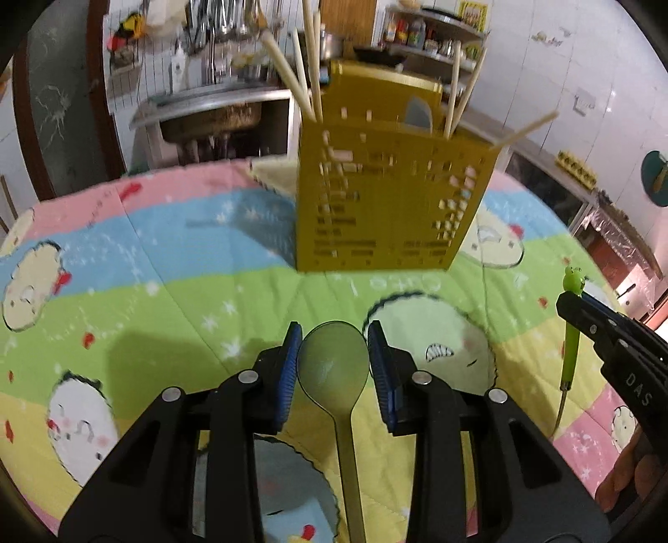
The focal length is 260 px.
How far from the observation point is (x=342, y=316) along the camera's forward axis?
19.1 centimetres

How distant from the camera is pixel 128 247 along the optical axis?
204 millimetres

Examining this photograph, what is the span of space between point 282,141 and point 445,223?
1.023m

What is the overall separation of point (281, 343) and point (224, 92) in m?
1.043

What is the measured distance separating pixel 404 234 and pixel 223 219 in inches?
6.94

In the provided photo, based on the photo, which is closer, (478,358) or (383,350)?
(383,350)

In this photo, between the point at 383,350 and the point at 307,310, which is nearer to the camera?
the point at 383,350

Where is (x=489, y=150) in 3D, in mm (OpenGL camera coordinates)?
(116, 86, -154)

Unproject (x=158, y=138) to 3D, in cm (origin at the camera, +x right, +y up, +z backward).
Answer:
(-74.4, 53.8, -80.6)

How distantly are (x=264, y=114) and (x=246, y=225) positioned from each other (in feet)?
3.384

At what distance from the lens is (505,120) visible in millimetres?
1315

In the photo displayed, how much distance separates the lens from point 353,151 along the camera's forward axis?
0.149 m

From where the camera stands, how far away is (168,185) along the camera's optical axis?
0.899ft

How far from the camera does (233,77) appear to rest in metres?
1.019

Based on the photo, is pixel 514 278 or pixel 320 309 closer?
pixel 320 309

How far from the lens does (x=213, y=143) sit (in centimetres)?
112.7

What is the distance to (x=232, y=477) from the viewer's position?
3.9 centimetres
